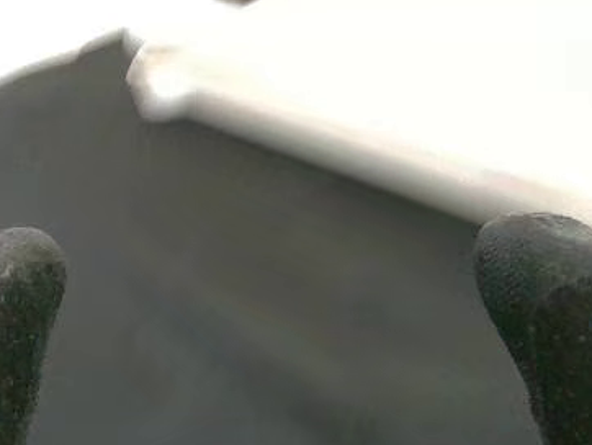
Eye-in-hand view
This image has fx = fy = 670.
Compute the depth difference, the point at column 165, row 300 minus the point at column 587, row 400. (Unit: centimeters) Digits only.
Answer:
18.3
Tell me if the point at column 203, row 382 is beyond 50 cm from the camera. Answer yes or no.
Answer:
no
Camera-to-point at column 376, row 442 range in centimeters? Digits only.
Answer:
20.5
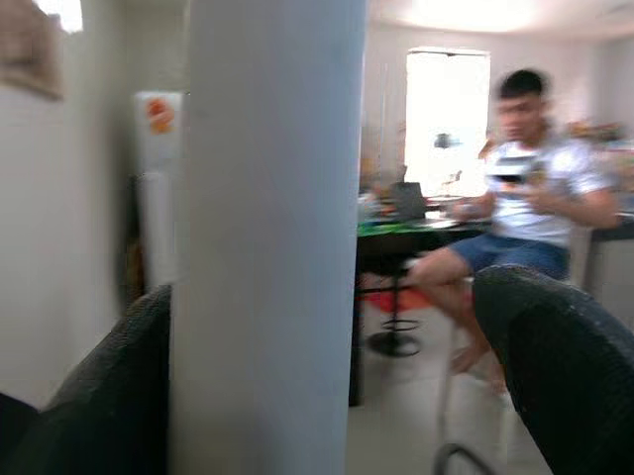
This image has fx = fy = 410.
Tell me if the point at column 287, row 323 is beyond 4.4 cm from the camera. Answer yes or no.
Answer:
yes
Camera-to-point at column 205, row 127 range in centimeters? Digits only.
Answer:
6.1
